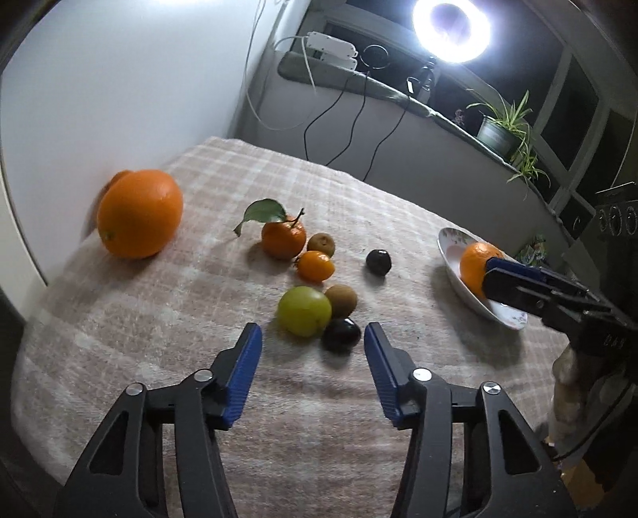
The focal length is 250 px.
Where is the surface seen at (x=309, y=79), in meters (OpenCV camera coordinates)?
(-0.013, -0.459, 0.478)

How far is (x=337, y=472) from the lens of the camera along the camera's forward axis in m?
0.099

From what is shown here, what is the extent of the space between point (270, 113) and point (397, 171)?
395mm

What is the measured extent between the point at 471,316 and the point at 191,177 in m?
0.367

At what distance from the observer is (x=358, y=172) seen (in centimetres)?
66.3

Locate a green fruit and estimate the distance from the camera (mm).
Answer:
(304, 311), 148 mm

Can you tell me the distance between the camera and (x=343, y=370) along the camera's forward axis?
5.93 inches

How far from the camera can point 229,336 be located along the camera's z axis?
14.2 cm

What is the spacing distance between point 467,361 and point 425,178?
2.036 feet

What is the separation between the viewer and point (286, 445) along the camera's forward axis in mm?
105

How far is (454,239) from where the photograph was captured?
315 millimetres

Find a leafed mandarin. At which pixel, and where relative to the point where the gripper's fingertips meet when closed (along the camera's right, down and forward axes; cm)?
[283, 238], offset (-2.4, -5.5, 6.1)

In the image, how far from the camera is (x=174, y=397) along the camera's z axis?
6.4 cm

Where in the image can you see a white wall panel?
(99, 80)

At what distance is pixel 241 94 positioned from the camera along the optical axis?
1.506 ft

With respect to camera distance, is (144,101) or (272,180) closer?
(144,101)

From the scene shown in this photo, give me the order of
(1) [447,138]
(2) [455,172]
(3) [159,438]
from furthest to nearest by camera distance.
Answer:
(2) [455,172] → (1) [447,138] → (3) [159,438]

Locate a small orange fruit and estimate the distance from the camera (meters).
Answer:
(315, 265), 0.193 meters

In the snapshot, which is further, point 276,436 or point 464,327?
point 464,327

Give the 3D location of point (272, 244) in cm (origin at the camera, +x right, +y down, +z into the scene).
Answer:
(-3.4, -1.6, 19.4)

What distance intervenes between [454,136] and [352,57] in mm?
365
